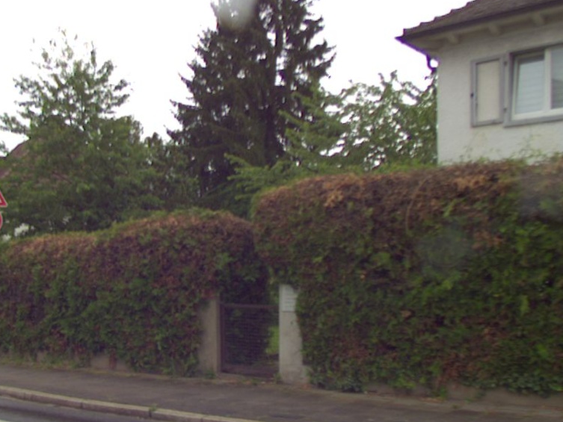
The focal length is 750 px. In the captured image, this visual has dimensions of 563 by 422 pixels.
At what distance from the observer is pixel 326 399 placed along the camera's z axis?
10.0 metres

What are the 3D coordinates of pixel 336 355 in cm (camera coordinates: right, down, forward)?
(72, 194, 1050)

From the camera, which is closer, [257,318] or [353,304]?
[353,304]

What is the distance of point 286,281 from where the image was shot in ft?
36.1

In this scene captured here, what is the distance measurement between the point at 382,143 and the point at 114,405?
17254 millimetres

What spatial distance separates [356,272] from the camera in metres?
10.1

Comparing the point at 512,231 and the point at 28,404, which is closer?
the point at 512,231

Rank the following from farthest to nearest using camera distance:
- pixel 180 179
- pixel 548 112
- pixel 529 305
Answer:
pixel 180 179, pixel 548 112, pixel 529 305

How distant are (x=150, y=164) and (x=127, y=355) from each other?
10.1m

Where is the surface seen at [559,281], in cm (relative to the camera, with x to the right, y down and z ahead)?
(297, 79, 902)

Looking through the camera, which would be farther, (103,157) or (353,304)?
(103,157)

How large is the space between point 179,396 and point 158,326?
2.15 metres

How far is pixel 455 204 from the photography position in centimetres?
929

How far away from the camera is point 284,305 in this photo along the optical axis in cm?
1117

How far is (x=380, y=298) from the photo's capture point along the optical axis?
32.9 ft

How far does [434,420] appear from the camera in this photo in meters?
8.65

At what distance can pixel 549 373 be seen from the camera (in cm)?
917

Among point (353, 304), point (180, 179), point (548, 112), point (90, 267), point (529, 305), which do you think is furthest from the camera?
point (180, 179)

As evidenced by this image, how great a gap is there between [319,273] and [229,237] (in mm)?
2070

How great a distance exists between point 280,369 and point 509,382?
3175 mm

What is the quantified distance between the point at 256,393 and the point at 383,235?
2742 millimetres

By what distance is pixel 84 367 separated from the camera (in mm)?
13722

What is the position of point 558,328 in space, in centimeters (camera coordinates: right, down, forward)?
(298, 129, 899)
